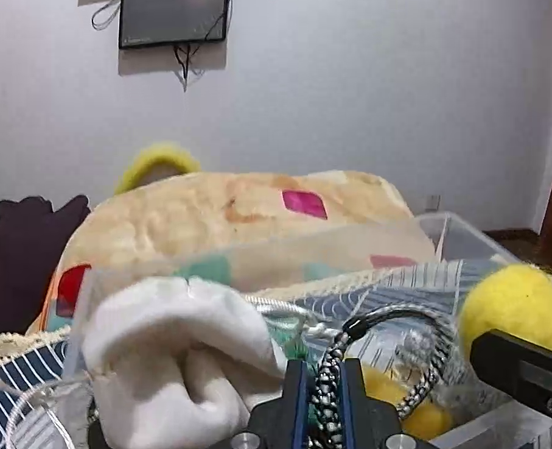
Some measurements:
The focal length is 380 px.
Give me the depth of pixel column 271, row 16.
Looks like 130.9 centimeters.
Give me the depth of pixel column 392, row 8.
Looks like 137.0 centimeters.
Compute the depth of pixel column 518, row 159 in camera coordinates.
Roughly 180.4 centimeters.
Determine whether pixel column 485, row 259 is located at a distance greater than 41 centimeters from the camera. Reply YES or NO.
NO
